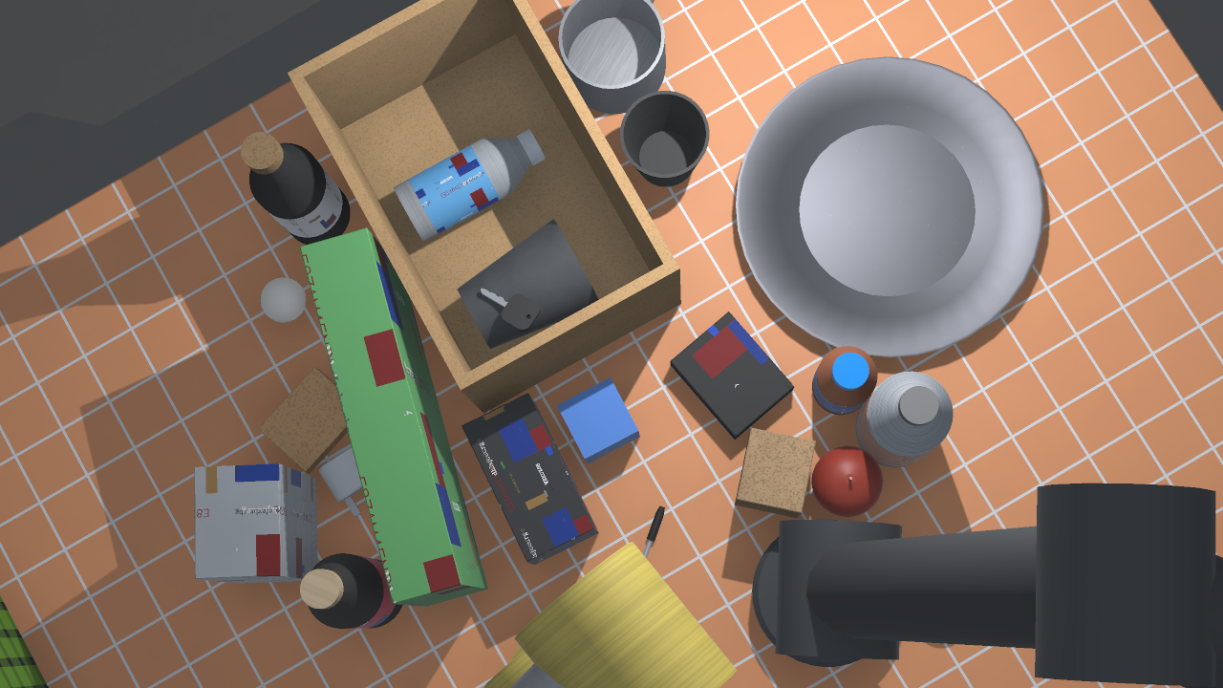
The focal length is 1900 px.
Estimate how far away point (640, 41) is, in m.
1.716
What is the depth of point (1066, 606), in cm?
100.0
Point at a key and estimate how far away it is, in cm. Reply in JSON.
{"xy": [516, 310], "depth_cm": 160.2}
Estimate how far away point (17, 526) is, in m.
1.680
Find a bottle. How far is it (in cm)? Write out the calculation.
Location: (349, 592)
Edge pixels: (330, 556), (364, 628)
Size in the image = √((364 − 330)² + (628 − 556)²) = 80 px
True size ≈ 6.6 cm
Distance = focal length × true size / size in the image = 1900 × 6.6 / 80 = 156.8 cm
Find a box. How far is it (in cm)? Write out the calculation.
Location: (775, 473)
Edge pixels: (767, 512), (783, 435)
Size in the image = √((783 − 767)² + (512 − 435)²) = 79 px
True size ≈ 6.5 cm
Distance = focal length × true size / size in the image = 1900 × 6.5 / 79 = 156.3 cm
